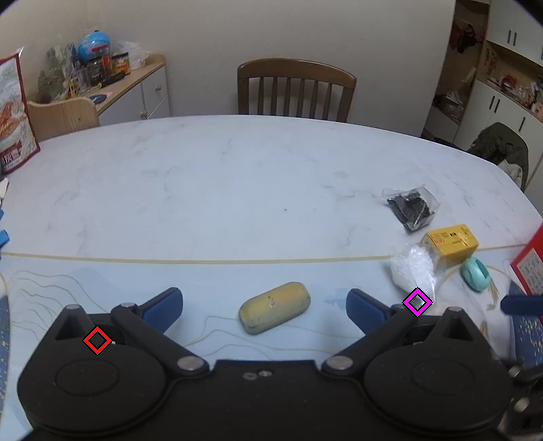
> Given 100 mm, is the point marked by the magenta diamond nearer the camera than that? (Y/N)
N
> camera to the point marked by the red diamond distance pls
Approximately 61 mm
